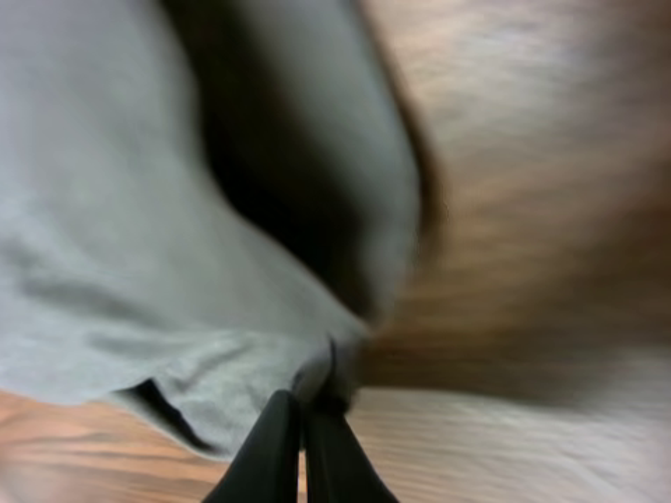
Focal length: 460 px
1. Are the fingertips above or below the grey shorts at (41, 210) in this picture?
Below.
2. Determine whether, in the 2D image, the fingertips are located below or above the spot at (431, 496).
Above.
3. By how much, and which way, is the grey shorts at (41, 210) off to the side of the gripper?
7.3 cm left.
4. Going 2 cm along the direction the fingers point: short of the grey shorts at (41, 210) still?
Yep.
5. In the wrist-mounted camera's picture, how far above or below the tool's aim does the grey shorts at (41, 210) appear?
2.9 cm up.
